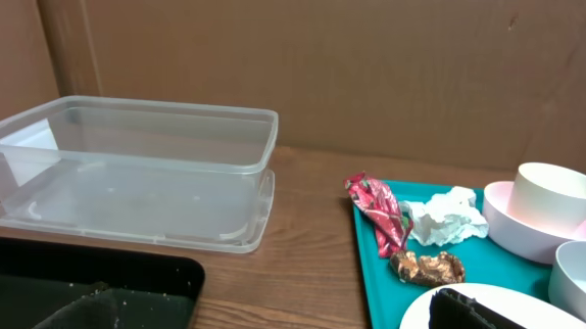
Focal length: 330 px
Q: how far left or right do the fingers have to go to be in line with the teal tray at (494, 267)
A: About 238 mm to the right.
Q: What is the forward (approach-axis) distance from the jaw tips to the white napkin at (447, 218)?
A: Around 242 mm forward.
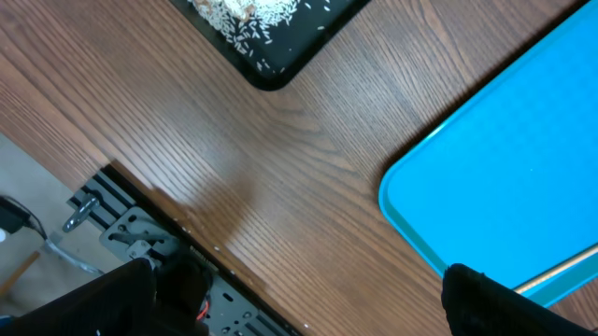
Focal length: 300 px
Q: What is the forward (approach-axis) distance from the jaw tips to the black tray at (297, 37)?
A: Around 252 mm forward.
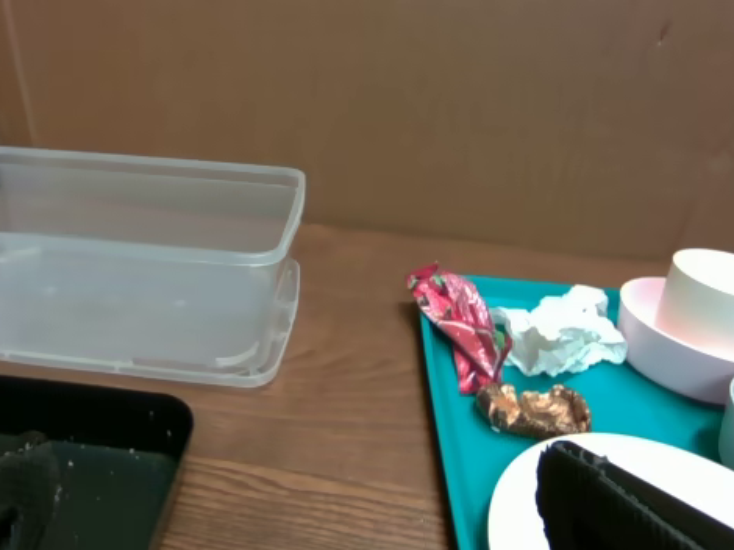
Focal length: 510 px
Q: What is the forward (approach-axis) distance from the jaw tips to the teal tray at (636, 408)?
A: Around 210 mm forward.
